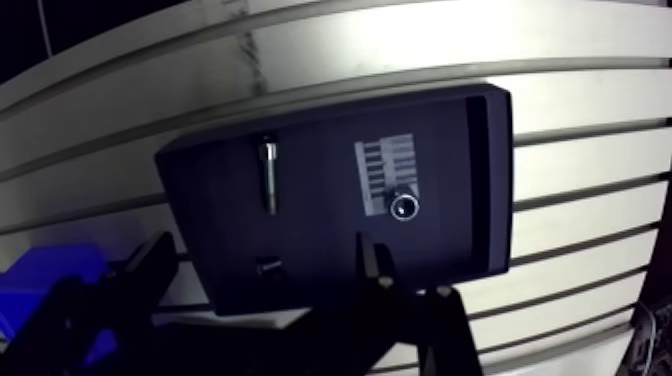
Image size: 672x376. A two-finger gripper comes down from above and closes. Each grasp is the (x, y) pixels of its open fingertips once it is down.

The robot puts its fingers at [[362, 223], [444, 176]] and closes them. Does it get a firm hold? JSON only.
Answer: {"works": true}

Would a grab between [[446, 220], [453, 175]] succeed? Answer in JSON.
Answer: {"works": false, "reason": "misses"}

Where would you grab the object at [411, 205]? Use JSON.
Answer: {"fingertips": [[373, 211], [432, 189]]}

